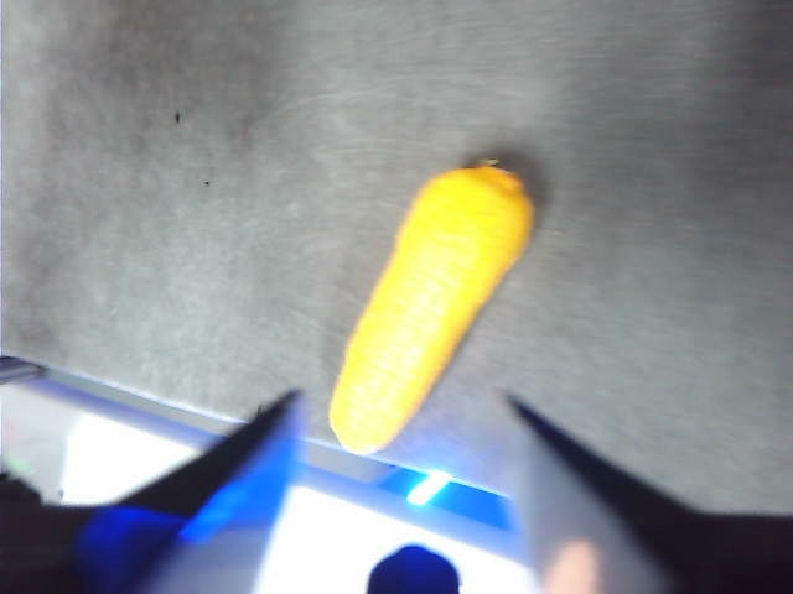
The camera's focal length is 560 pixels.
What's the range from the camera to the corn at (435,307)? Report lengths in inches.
8.6 in
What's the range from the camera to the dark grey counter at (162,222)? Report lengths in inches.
12.0 in
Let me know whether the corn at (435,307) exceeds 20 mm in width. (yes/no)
Yes
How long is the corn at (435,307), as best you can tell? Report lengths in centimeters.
13.4 cm
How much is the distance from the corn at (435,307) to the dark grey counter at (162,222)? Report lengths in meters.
0.173 m
